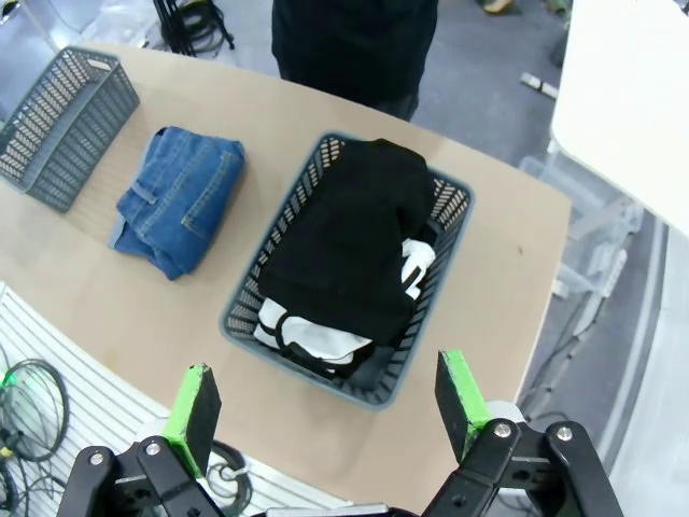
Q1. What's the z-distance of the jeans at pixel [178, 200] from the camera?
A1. In this image, the depth of the jeans at pixel [178, 200] is roughly 21 in.

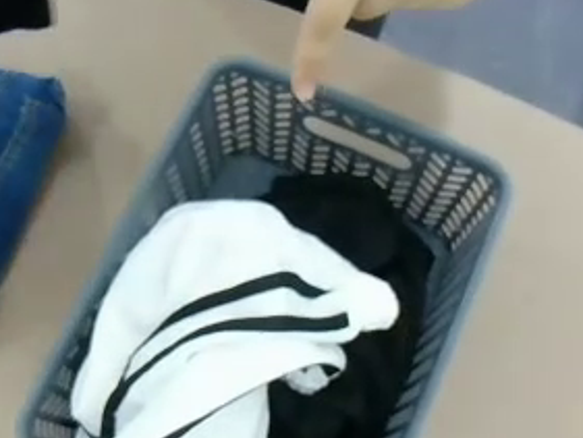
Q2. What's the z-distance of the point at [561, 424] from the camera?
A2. In this image, the depth of the point at [561, 424] is roughly 22 in.

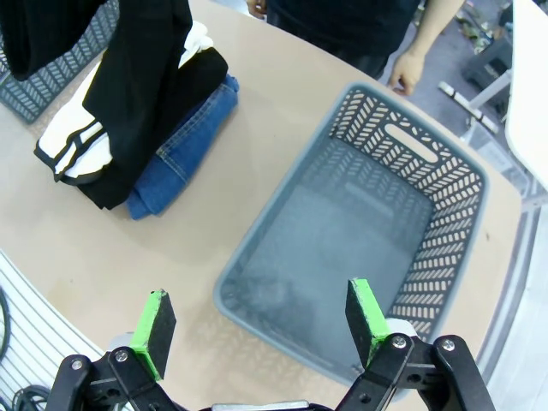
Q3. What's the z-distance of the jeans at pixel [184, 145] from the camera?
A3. In this image, the depth of the jeans at pixel [184, 145] is roughly 14 in.

